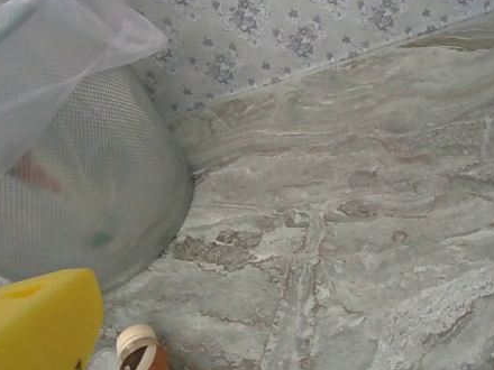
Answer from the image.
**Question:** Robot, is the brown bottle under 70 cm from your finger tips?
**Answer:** Yes

